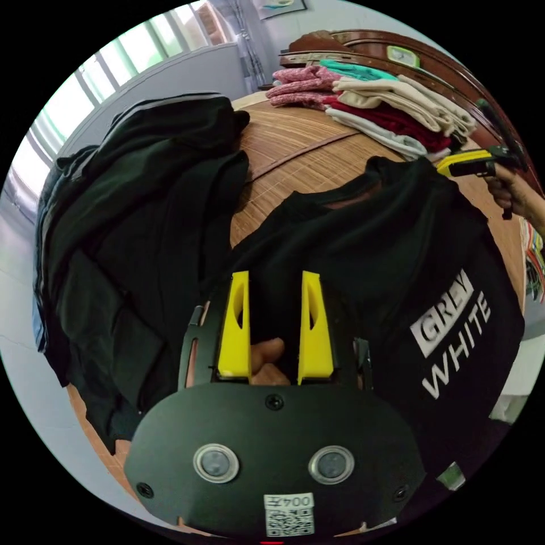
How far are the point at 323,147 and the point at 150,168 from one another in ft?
0.946

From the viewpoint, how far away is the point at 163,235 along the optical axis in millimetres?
156

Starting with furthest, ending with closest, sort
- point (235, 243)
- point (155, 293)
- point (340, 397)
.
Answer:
point (235, 243)
point (155, 293)
point (340, 397)

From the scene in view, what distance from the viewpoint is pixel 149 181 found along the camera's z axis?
0.130m

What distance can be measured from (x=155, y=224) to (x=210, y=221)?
0.232ft

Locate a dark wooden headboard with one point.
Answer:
(397, 45)

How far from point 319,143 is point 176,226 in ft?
0.965

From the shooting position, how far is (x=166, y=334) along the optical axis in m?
0.137

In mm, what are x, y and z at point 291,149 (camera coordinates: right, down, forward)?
(33, -242, 243)

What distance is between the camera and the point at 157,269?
0.491 ft

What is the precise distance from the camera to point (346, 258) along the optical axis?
0.502ft

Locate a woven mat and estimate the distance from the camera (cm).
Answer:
[296,147], 24.3 cm

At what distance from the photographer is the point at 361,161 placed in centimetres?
21.3

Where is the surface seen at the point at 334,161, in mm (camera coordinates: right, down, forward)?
(102, -200, 220)

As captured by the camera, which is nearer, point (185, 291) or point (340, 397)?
point (340, 397)

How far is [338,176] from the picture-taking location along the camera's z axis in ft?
0.684

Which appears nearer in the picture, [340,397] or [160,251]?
[340,397]

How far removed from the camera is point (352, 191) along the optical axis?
18.8 centimetres

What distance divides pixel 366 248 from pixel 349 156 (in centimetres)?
20.3

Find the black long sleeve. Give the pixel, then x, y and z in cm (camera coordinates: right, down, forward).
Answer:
[369,244], at (10.1, -3.5, 14.9)
